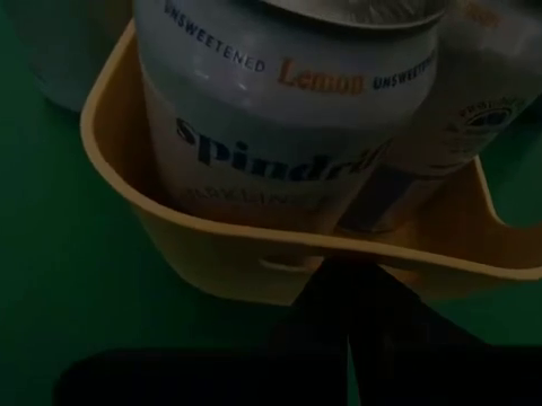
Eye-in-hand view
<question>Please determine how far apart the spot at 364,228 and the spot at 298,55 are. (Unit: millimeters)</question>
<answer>124 mm or so.</answer>
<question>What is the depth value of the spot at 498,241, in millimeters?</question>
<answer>Depth: 128 mm.</answer>
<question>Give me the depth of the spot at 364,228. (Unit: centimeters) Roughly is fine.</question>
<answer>Depth: 18 cm.</answer>
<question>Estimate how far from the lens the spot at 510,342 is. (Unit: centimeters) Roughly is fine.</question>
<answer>I'd estimate 17 cm.</answer>
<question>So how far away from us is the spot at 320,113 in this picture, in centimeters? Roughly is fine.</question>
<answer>7 cm from the camera.</answer>
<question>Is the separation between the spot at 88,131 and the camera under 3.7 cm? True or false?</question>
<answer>false</answer>
